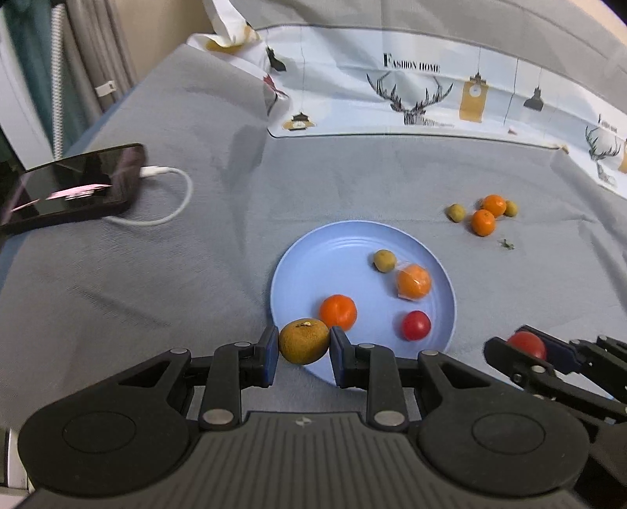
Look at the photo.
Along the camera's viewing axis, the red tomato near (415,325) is 0.273m out.
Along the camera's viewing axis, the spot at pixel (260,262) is 0.324m out.
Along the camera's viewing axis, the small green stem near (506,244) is 0.355m out.
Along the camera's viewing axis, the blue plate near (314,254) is 0.331m out.
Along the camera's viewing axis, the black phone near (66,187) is 0.179m out.
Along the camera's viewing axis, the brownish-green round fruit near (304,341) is 0.128m out.
